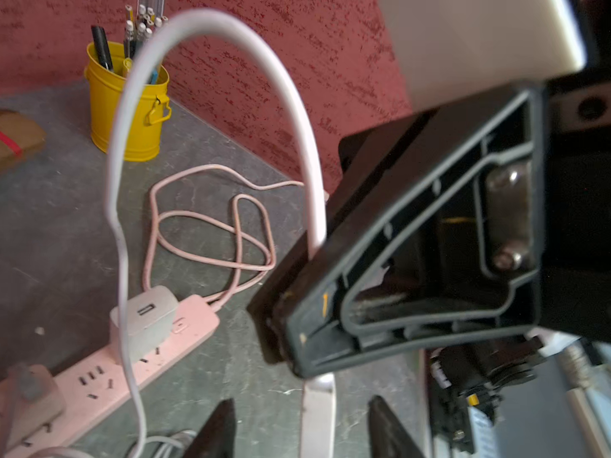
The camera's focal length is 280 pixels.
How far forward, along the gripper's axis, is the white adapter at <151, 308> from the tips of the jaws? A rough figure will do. 12cm or so.
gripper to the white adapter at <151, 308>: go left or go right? My answer: left.
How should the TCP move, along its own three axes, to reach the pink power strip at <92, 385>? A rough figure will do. The gripper should go 17cm left, 11cm down and 10cm forward.
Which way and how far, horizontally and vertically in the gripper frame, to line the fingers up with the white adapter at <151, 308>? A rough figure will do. The in-plane displacement from the gripper axis to the white adapter at <151, 308> amounts to 12cm left and 5cm down.
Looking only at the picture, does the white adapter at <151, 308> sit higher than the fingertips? Yep.
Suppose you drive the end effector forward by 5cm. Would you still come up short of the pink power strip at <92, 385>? Yep.
